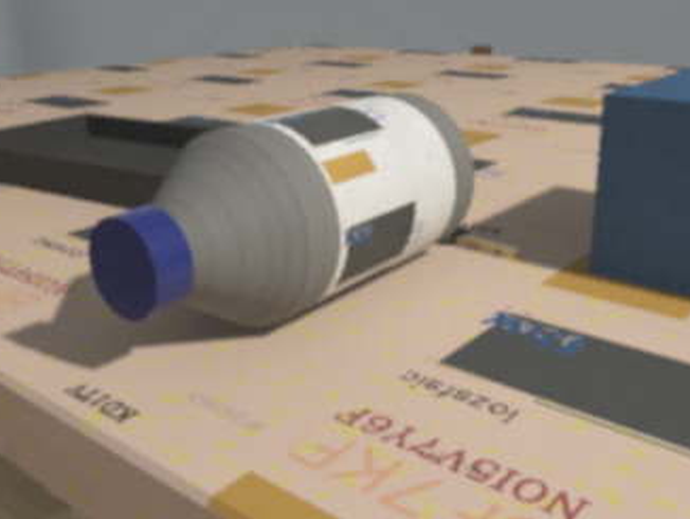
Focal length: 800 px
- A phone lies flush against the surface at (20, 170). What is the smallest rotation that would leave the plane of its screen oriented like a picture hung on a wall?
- 0°
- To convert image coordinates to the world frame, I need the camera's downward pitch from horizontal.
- 20°
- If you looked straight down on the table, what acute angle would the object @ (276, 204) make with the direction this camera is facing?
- 38°
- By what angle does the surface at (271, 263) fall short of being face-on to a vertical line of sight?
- 85°
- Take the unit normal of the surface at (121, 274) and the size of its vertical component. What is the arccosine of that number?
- 90°
